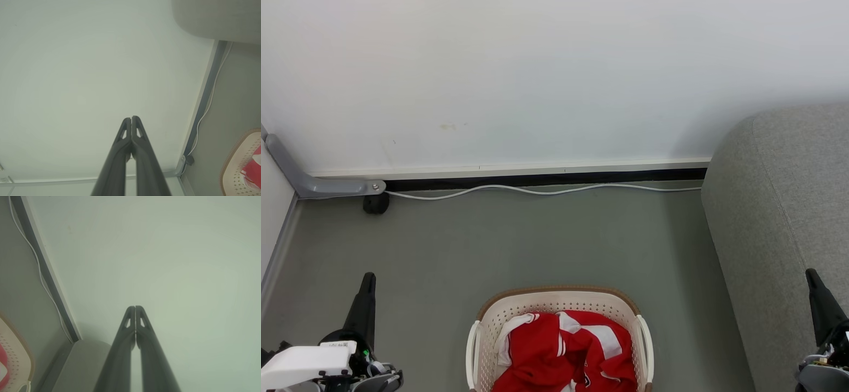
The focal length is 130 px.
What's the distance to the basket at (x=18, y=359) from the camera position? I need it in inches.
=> 16.5 inches
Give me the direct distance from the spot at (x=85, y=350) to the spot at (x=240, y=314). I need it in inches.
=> 35.7 inches
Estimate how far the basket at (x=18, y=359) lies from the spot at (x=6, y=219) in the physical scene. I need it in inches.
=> 21.2 inches
